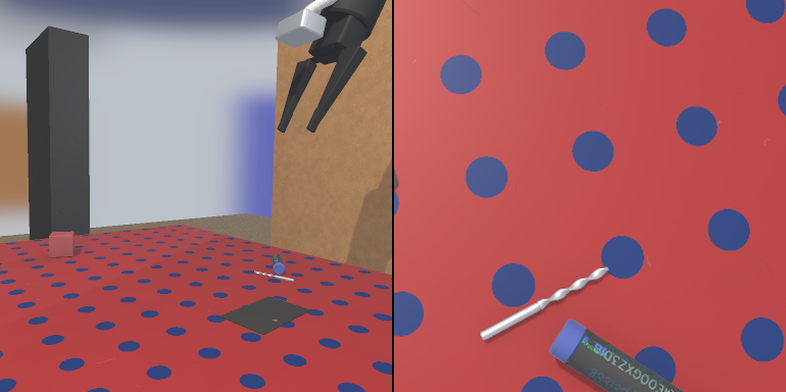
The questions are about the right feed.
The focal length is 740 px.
The marker near column 635, row 384 — depth? Answer in a sentence.
=> Relative to the camera, the marker near column 635, row 384 sits at a depth of 29.3 centimeters.
Estimate the real-world distance between the marker near column 635, row 384 and the spot at pixel column 769, row 273. Answer in a sentence.
=> The distance separating the marker near column 635, row 384 and the spot at pixel column 769, row 273 is roughly 7.8 centimeters.
Give the depth of the spot at pixel column 769, row 273 relative to the camera. Answer in a sentence.
=> The camera is separated from the spot at pixel column 769, row 273 by 32.4 centimeters.
Range to the spot at pixel column 636, row 106? Answer in a sentence.
=> Measured from the camera, the spot at pixel column 636, row 106 is 33.1 centimeters away.
